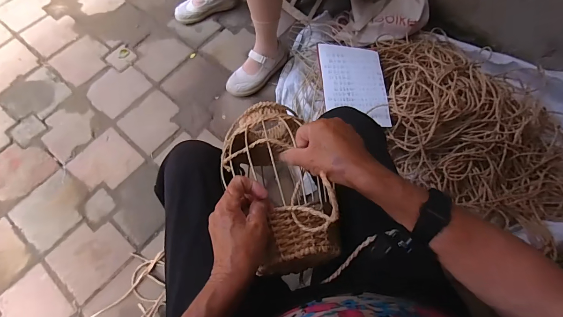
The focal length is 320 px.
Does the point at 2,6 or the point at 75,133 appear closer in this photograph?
the point at 75,133

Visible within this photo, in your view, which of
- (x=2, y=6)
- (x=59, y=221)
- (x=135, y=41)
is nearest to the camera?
(x=59, y=221)

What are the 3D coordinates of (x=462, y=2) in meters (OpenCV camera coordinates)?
(0.631, -0.543, 1.101)

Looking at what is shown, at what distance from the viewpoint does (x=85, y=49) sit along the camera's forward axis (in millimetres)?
1231

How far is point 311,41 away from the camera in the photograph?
1162 millimetres

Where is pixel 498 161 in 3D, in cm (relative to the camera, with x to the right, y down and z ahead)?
(61.8, 0.9, 90.1)

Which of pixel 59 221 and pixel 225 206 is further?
pixel 59 221

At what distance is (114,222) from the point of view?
95.8 centimetres

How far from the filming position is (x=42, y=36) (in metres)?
1.272

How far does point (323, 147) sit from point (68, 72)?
122.6 cm

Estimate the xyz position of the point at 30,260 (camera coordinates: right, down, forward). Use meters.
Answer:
(-0.743, 0.301, 0.936)

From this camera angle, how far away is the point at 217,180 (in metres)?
0.463

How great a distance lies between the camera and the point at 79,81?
1.179 meters

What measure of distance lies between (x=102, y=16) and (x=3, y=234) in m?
0.891

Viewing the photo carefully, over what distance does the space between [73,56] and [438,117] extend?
51.69 inches

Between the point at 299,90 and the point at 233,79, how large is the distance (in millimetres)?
227

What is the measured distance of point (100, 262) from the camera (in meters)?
0.898

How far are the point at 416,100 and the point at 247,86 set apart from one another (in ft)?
1.789

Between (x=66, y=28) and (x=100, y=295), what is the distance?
106.8cm

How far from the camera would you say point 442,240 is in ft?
1.066

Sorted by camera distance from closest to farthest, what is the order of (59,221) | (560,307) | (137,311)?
(560,307)
(137,311)
(59,221)

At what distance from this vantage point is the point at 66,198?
38.92 inches

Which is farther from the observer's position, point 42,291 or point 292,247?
point 42,291
